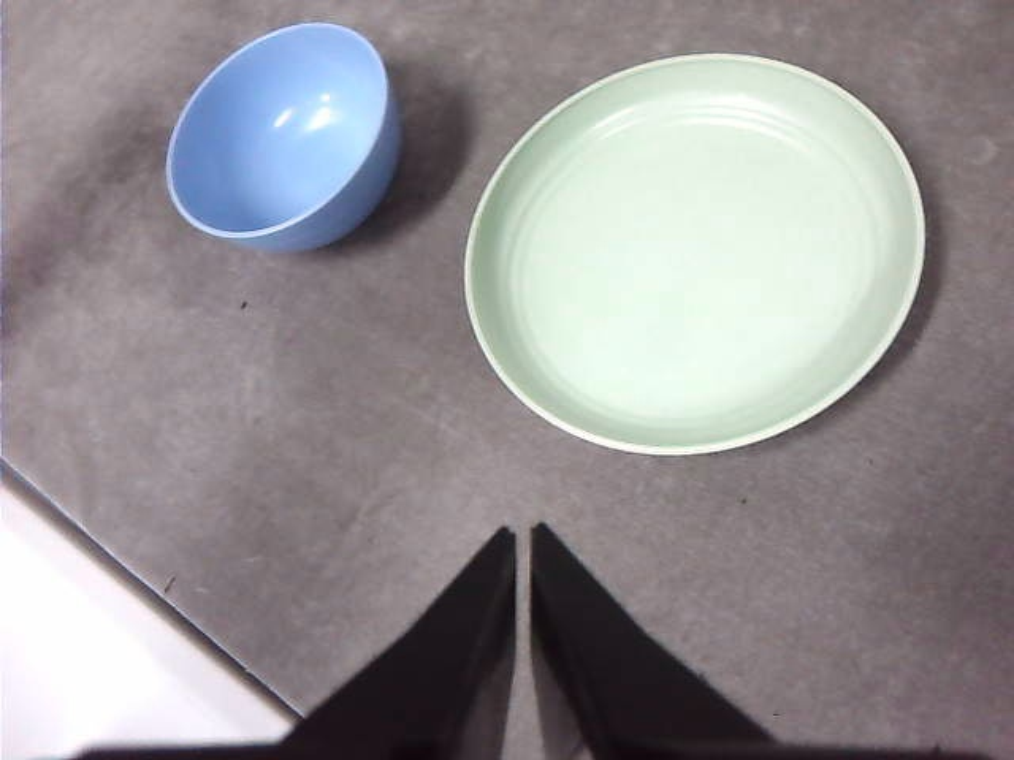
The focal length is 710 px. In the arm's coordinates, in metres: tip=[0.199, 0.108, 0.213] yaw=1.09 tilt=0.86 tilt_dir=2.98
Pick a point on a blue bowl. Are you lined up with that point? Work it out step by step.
Blue bowl: pixel (282, 135)
Where the gripper would land if lowered straight down: (682, 641)
Offset right in the image ≈ -0.206 m
Offset up in the image ≈ 0.289 m
Image right, in the arm's axes = (cos(yaw), sin(yaw)) = (cos(1.09), sin(1.09)) = (0.462, 0.887)
Image up, in the arm's axes = (-sin(yaw), cos(yaw)) = (-0.887, 0.462)
Move = offset right × image right + offset up × image up = -0.206 × (0.462, 0.887) + 0.289 × (-0.887, 0.462) = (-0.352, -0.049) m
New position = tip + move = (0.199, 0.108) + (-0.352, -0.049) = (-0.153, 0.059) m
Distance to move = √((-0.352)² + (-0.049)²) = 0.355 m
Lined up (within 0.02 m)? 0.355 ≥ 0.02, so no
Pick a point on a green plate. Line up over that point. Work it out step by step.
Green plate: pixel (694, 252)
Where the gripper would land if lowered straight down: (682, 641)
Offset right in the image ≈ 0.024 m
Offset up in the image ≈ 0.173 m
Image right, in the arm's axes = (cos(yaw), sin(yaw)) = (cos(1.09), sin(1.09)) = (0.462, 0.887)
Image up, in the arm's axes = (-sin(yaw), cos(yaw)) = (-0.887, 0.462)
Move = offset right × image right + offset up × image up = 0.024 × (0.462, 0.887) + 0.173 × (-0.887, 0.462) = (-0.142, 0.101) m
New position = tip + move = (0.199, 0.108) + (-0.142, 0.101) = (0.057, 0.209) m
Distance to move = √((-0.142)² + 0.101²) = 0.174 m
Lined up to begin with (within 0.02 m)? 0.174 ≥ 0.02, so no
